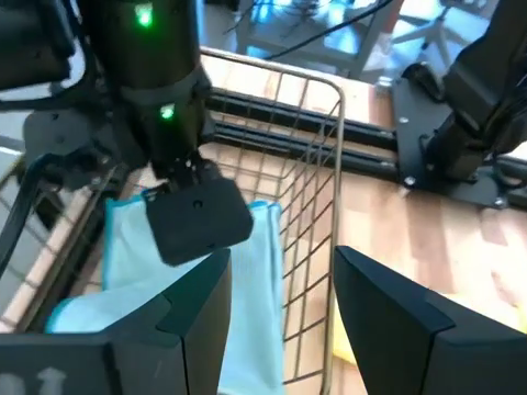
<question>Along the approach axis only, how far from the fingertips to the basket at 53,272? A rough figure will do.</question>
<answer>about 16 centimetres</answer>
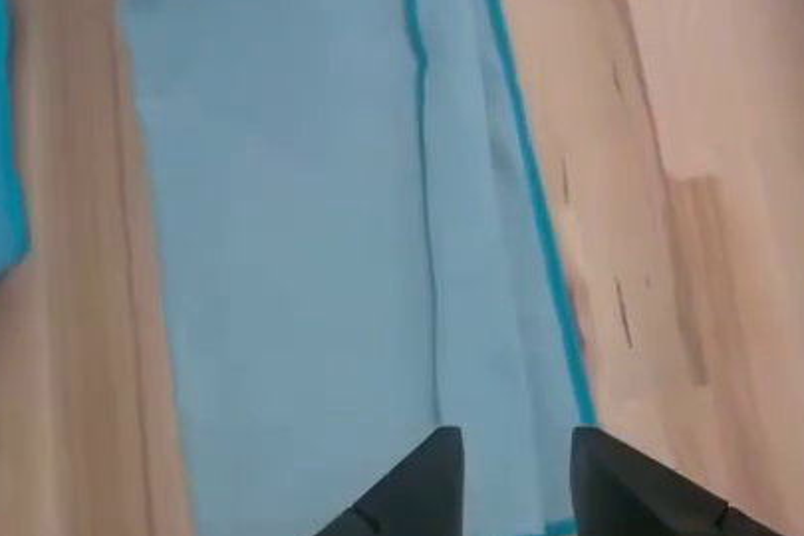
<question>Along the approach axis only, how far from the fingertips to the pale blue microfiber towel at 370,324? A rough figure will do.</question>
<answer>about 15 centimetres</answer>
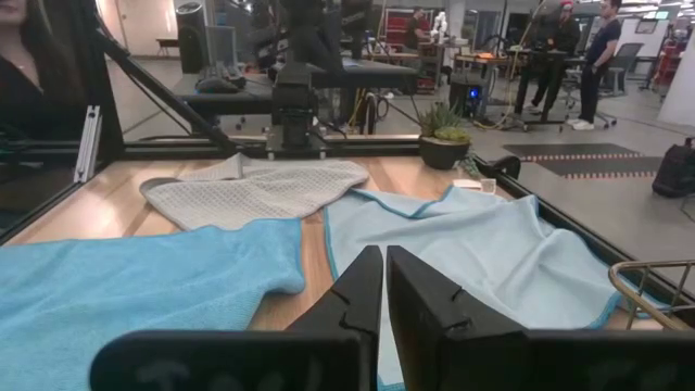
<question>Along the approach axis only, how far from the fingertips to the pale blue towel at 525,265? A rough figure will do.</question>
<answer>about 26 centimetres</answer>
